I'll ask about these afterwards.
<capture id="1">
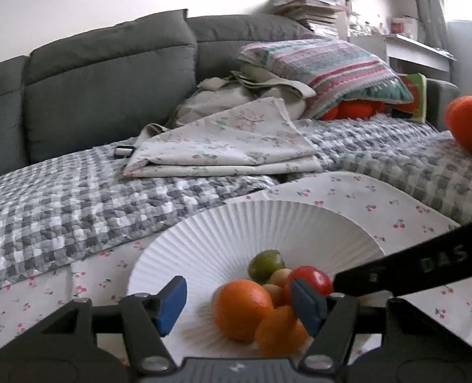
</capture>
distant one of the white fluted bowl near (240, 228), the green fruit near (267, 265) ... The white fluted bowl.
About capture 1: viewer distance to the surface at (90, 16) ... 0.84 m.
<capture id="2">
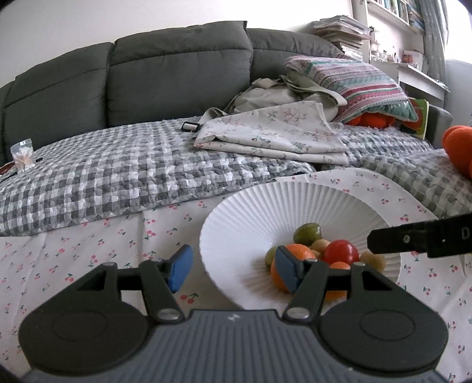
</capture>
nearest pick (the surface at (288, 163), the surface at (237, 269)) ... The surface at (237, 269).
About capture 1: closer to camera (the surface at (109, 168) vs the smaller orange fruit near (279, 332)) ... The smaller orange fruit near (279, 332).
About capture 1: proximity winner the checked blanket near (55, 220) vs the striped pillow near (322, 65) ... The checked blanket.
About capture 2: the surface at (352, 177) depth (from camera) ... 0.36 m.
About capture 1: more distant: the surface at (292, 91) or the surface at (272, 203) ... The surface at (292, 91).
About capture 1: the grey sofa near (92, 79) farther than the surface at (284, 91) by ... 0.15 m.
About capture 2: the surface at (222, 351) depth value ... 0.05 m.
